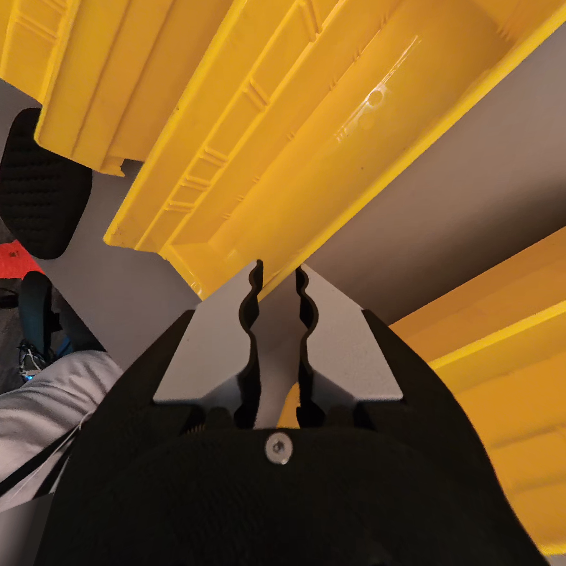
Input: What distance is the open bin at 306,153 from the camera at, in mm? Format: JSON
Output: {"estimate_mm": 199}
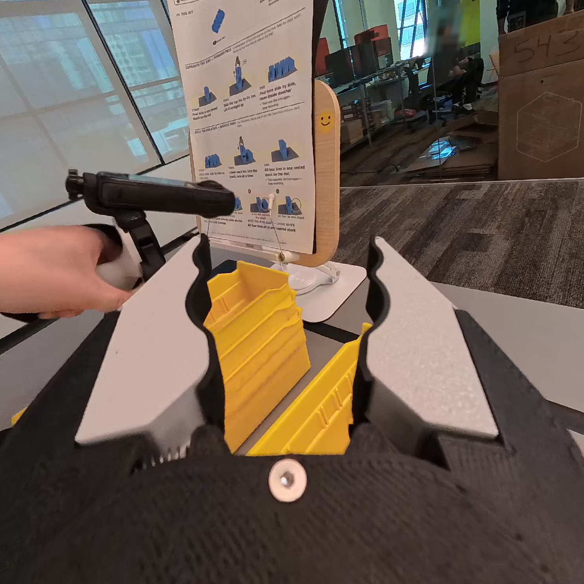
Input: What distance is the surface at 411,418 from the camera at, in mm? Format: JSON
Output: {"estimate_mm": 67}
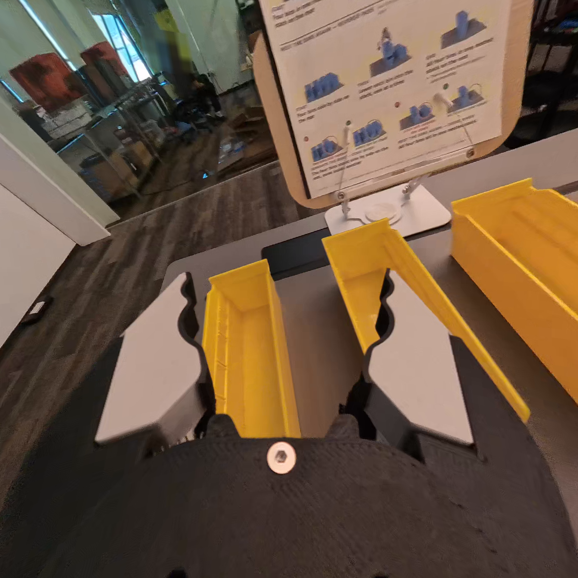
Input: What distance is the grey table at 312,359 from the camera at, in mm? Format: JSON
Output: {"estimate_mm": 376}
